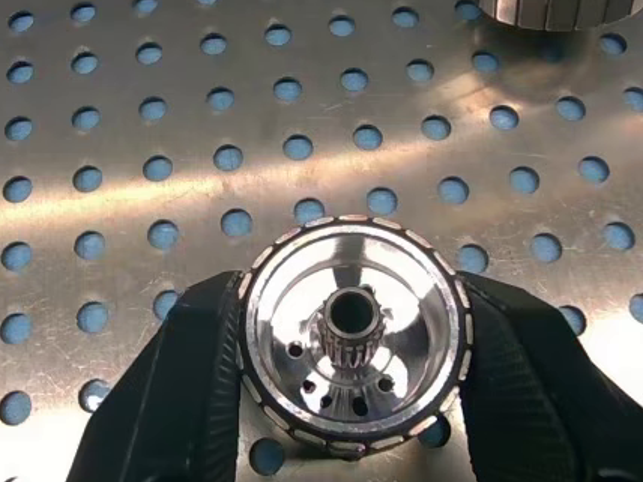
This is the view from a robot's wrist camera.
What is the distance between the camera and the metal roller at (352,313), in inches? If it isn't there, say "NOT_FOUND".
3.6
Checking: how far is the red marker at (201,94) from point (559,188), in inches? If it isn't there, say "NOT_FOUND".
NOT_FOUND
